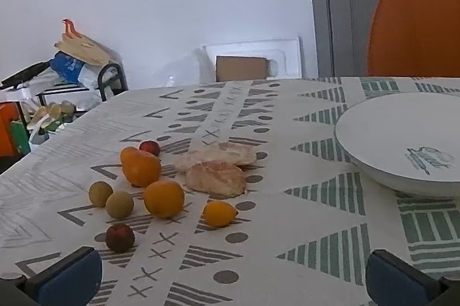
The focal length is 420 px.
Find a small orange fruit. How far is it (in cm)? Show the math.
Position in the image: (162, 197)
Edges: (143, 199), (184, 199)
Apparent size = 184 - 143 = 41 px
Physical size ~ 3.8 cm
Distance from the camera = focal length * physical size / apparent size = 420 * 3.8 / 41 = 38.9 cm
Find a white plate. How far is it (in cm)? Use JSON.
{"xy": [424, 145], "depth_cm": 42.3}
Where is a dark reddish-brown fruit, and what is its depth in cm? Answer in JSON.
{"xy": [119, 235], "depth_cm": 34.5}
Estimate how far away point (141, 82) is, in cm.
212.3
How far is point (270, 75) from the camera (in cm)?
190.8
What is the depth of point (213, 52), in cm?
193.8
